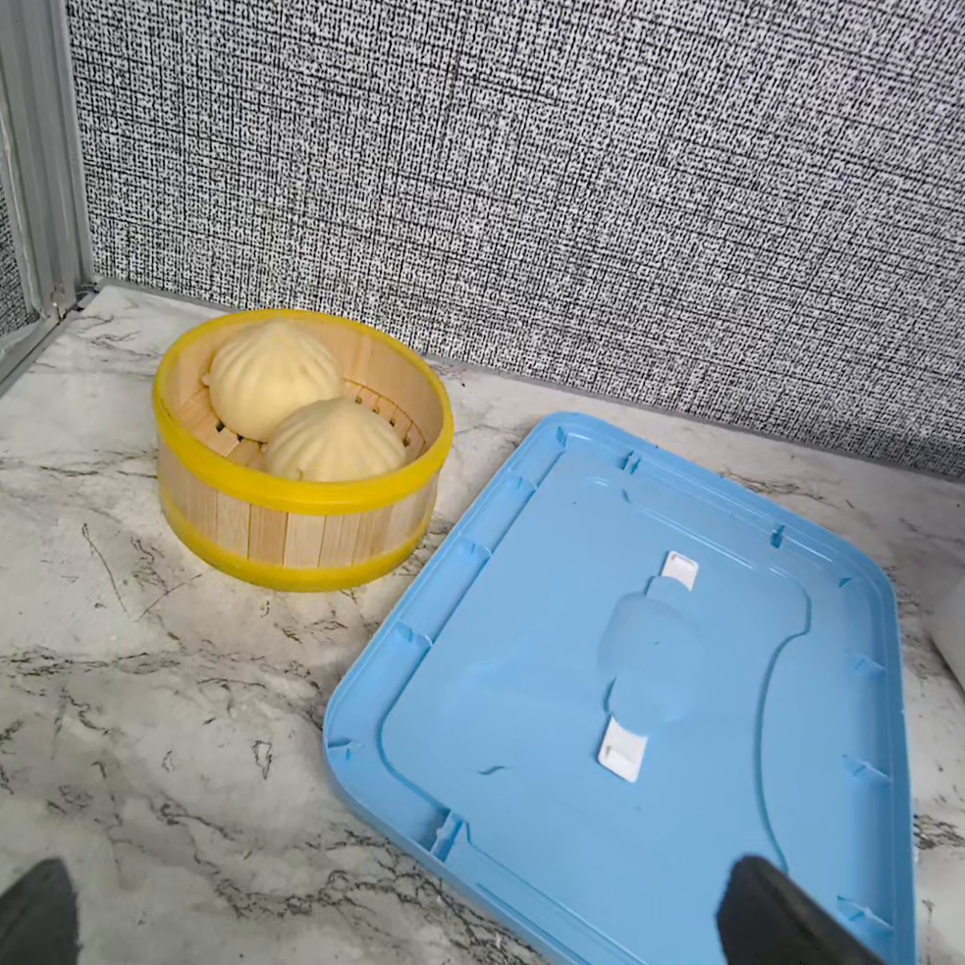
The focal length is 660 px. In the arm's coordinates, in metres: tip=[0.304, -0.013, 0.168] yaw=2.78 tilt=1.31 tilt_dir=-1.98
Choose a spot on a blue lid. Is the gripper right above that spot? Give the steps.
Blue lid: at (618, 704)
Going straight down, the gripper lands: below the image
Offset right in the image ~ 0.145 m
Offset up in the image ~ 0.149 m
Image right, in the arm's axes = (cos(yaw), sin(yaw)) = (cos(2.78), sin(2.78)) = (-0.935, 0.354)
Image up, in the arm's axes = (-sin(yaw), cos(yaw)) = (-0.354, -0.935)
Move = offset right * image right + offset up * image up = 0.145 * (-0.935, 0.354) + 0.149 * (-0.354, -0.935) = (-0.188, -0.088) m
Goal = tip + move = (0.304, -0.013) + (-0.188, -0.088) = (0.116, -0.101) m
Distance to move = sqrt((-0.188)**2 + (-0.088)**2) = 0.208 m
Lined up (within 0.02 m)? 0.208 >= 0.02, so no
